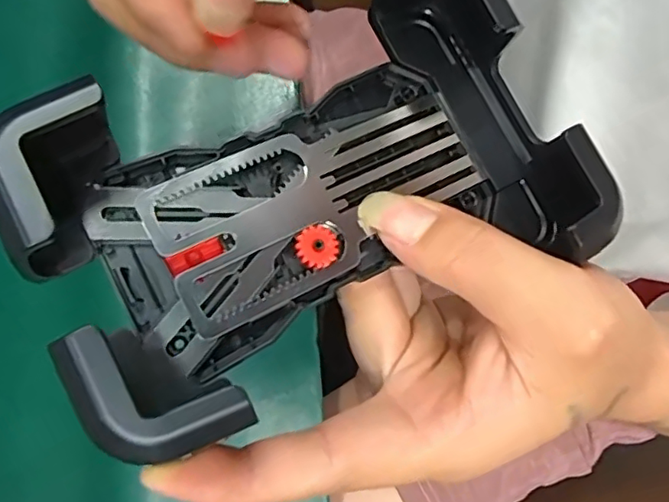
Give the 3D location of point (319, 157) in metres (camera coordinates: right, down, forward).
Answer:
(-0.004, -0.027, 0.165)

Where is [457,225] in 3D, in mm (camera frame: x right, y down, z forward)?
(33, -7, 154)

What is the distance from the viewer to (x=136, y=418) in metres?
0.11

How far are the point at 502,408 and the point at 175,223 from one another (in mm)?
98

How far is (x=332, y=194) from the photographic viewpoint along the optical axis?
0.536 feet

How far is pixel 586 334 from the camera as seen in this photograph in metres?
0.14

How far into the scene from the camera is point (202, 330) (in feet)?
0.48

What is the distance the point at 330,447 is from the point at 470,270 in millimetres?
56

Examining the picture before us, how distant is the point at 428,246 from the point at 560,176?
0.154ft

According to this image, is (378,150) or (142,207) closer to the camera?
(142,207)

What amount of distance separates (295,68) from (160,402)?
103mm

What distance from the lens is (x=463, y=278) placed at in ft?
0.49

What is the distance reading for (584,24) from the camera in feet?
0.85

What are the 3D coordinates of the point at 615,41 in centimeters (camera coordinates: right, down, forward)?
(12.2, -9.1, 25.4)

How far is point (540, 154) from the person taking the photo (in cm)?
17.3

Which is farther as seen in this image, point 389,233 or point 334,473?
point 389,233

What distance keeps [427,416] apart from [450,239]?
4.6 cm

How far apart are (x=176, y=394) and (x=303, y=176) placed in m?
0.07

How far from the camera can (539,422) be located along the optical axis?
152mm

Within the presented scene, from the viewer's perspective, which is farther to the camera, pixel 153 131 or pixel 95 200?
pixel 153 131

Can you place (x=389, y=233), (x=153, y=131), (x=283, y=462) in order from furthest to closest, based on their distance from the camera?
1. (x=153, y=131)
2. (x=389, y=233)
3. (x=283, y=462)

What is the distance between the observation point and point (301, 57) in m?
0.17

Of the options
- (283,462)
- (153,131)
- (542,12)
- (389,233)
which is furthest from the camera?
(153,131)
